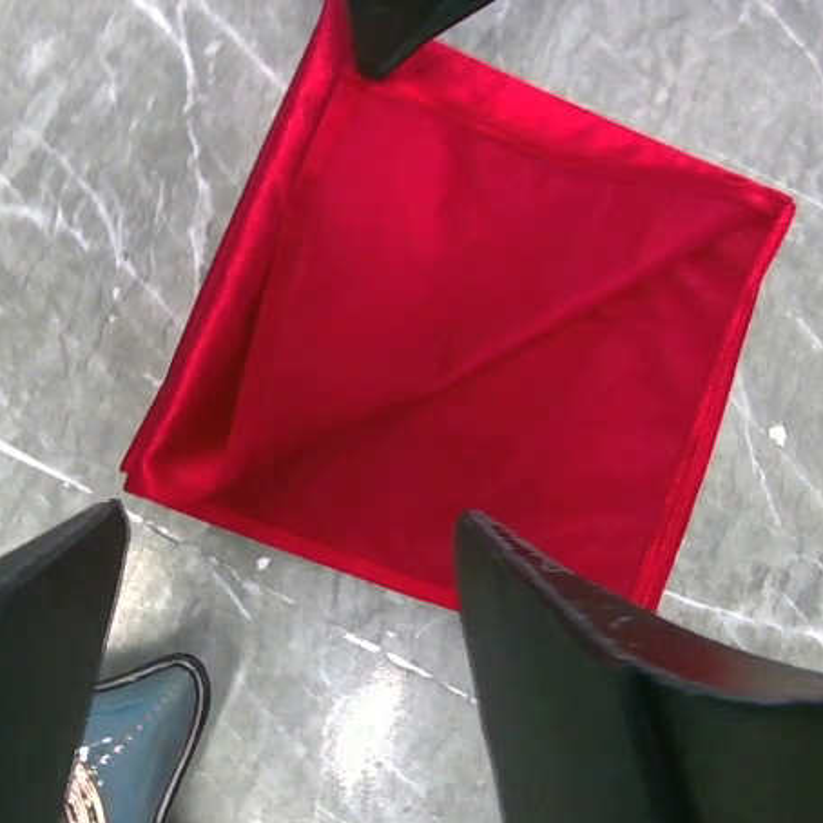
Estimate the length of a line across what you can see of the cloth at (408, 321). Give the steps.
Actual size ≈ 23.7 cm
Edges: (223, 240), (709, 454)
Apparent size = √((709 − 223)² + (454 − 240)²) = 531 px
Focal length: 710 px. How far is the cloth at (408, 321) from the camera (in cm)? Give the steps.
Distance = focal length × actual size ÷ apparent size = 710 × 23.7 ÷ 531 = 31.7 cm
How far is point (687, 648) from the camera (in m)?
0.079
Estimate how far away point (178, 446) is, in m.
0.289
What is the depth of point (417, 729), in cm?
29.4
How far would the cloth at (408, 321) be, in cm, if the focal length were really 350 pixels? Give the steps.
Distance = focal length × actual size ÷ apparent size = 350 × 23.7 ÷ 531 = 15.6 cm
